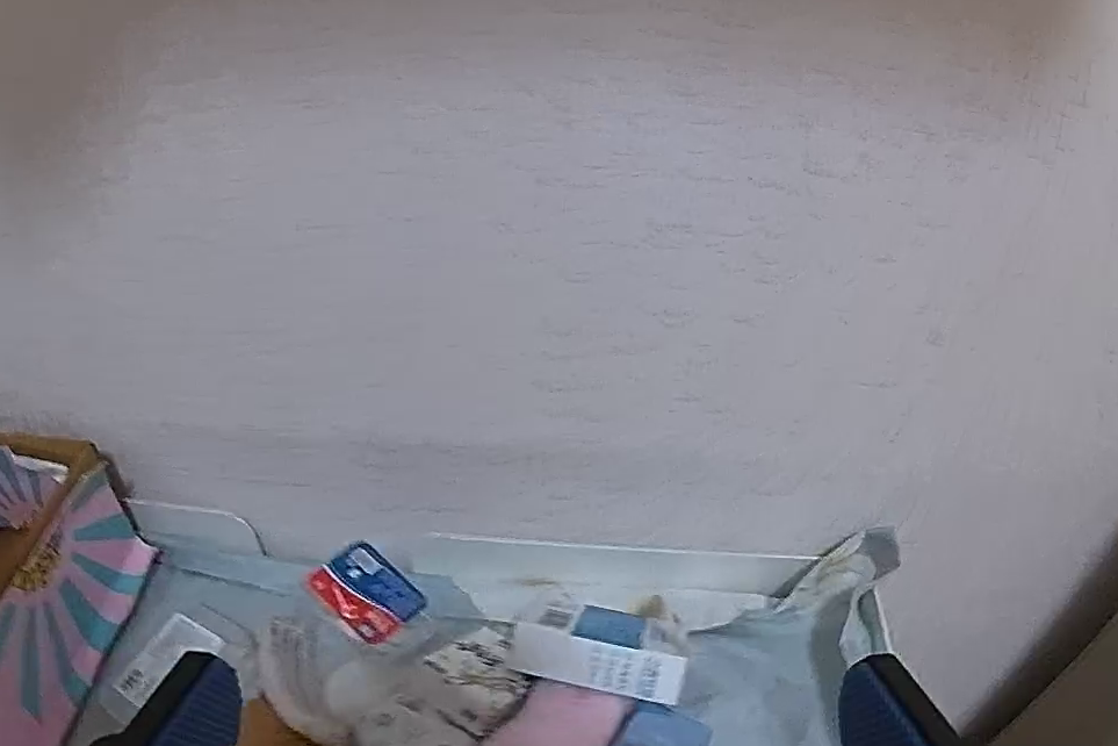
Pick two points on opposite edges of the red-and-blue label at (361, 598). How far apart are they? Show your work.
Physical size ≈ 4.2 cm
Edges: (340, 620), (394, 566)
Apparent size = √((394 − 340)² + (620 − 566)²) = 76 px
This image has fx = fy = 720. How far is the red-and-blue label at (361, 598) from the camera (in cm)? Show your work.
Distance from the camera = focal length × physical size ÷ apparent size = 720 × 4.2 ÷ 76 = 39.8 cm
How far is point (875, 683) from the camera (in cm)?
9.5
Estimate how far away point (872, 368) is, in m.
0.285
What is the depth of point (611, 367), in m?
0.301
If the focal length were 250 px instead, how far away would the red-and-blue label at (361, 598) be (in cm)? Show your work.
Distance from the camera = focal length × physical size ÷ apparent size = 250 × 4.2 ÷ 76 = 13.8 cm
